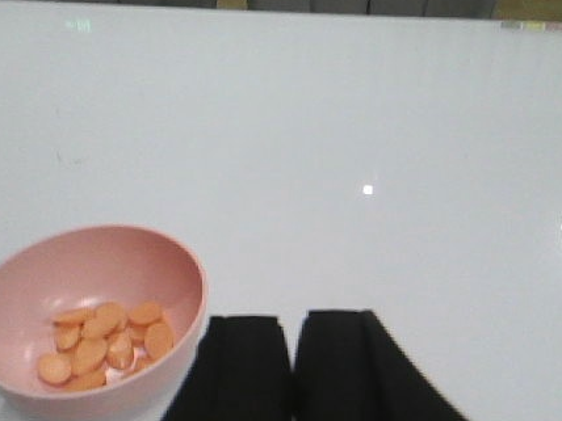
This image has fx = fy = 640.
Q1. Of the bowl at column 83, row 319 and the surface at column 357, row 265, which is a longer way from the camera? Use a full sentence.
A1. Between the bowl at column 83, row 319 and the surface at column 357, row 265, the more distant from the lens is the surface at column 357, row 265.

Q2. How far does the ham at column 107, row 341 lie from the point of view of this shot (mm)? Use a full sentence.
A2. The ham at column 107, row 341 is at a depth of 406 mm.

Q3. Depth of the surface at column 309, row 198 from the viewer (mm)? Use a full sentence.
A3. From the lens, the surface at column 309, row 198 is about 541 mm away.

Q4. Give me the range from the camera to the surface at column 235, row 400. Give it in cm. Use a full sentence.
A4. Along the camera's viewing axis, the surface at column 235, row 400 is 9.2 cm out.

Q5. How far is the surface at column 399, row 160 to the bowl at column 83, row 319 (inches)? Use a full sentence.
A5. The distance from the surface at column 399, row 160 to the bowl at column 83, row 319 is 12.3 in.

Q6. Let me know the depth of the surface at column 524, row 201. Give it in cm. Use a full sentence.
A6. From the viewpoint of this photo, the surface at column 524, row 201 is 54.1 cm away.

